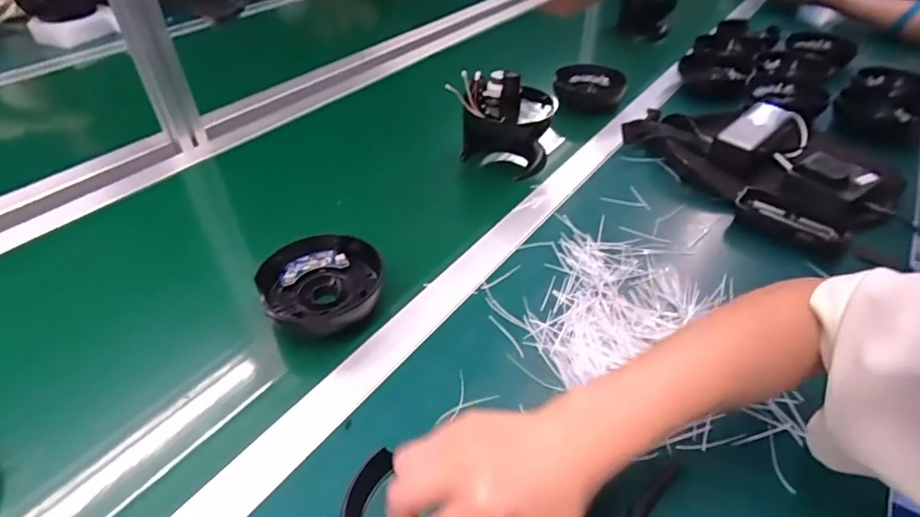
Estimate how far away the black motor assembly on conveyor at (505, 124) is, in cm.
67.9
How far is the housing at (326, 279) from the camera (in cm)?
48.8
